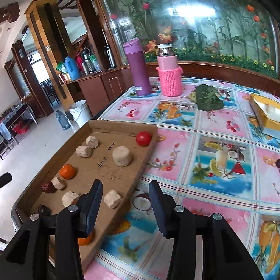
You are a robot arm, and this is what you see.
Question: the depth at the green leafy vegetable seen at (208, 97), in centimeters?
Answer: 30.9cm

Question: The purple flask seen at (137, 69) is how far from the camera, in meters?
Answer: 0.412m

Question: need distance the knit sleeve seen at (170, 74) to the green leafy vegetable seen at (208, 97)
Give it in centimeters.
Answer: 14.3cm

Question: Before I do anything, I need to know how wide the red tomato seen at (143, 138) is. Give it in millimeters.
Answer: 33mm

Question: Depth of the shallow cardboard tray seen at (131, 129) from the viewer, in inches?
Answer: 11.8in

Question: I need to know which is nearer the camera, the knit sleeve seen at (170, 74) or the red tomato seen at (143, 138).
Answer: the red tomato

